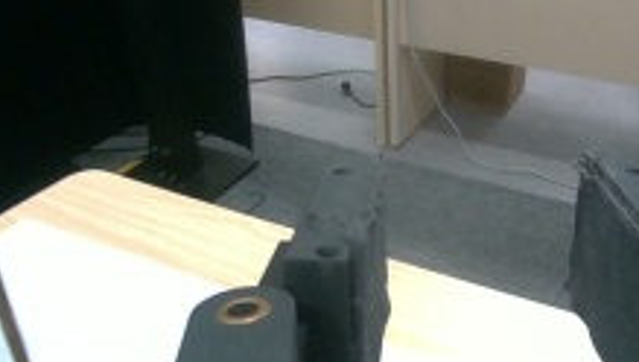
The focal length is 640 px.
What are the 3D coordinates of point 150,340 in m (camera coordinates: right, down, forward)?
(-0.104, 0.100, 0.425)

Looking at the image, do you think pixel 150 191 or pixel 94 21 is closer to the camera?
pixel 150 191

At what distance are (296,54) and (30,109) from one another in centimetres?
126.3

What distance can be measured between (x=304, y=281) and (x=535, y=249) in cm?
147.4

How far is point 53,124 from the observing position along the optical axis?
1.57 m

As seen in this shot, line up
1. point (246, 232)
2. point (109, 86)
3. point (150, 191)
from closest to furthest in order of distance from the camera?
point (246, 232)
point (150, 191)
point (109, 86)

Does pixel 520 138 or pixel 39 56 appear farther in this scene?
pixel 520 138

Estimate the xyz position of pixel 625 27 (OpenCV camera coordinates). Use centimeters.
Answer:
(70.1, -35.2, 135.3)

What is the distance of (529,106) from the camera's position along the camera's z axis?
2.07 m

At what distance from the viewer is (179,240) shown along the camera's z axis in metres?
0.54

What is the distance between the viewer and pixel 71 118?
62.99 inches

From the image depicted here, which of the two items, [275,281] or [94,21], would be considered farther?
[94,21]

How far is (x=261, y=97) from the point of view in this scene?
2.26 m

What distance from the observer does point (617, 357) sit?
8.0 centimetres

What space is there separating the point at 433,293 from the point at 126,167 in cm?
150.9

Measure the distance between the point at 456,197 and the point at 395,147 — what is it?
0.32m

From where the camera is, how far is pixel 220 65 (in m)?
1.55

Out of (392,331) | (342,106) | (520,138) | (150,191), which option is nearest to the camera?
(392,331)

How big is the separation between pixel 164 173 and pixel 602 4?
1.20 meters

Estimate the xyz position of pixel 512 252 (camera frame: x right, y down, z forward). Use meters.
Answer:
(0.455, 0.170, 1.450)

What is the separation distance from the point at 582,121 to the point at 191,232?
172.8 centimetres

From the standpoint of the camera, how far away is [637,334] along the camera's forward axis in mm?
73

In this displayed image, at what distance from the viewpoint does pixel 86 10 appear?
1.53 m
